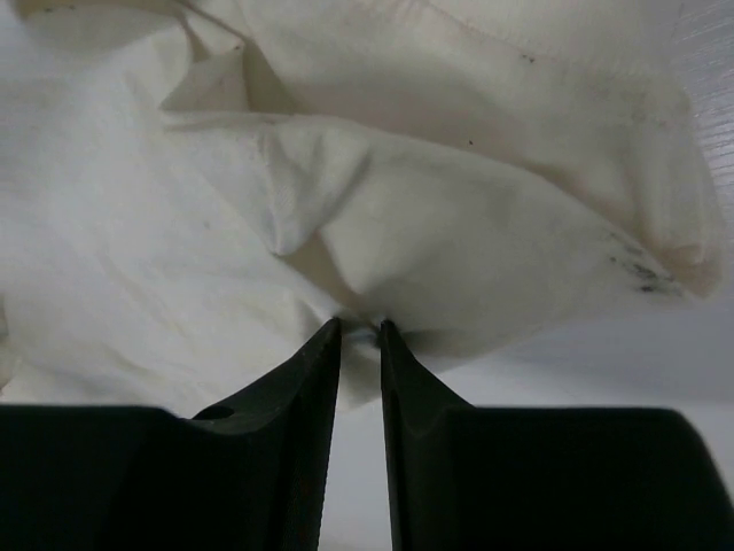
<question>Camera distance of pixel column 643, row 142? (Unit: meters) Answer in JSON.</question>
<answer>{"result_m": 0.088}</answer>
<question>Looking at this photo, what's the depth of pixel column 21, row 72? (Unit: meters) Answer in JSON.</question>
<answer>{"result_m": 0.131}</answer>
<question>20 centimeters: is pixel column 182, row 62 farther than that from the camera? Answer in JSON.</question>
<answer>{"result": false}</answer>
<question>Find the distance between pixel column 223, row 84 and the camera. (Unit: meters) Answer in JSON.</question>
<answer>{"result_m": 0.103}</answer>
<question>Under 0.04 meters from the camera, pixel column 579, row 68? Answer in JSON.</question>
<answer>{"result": false}</answer>
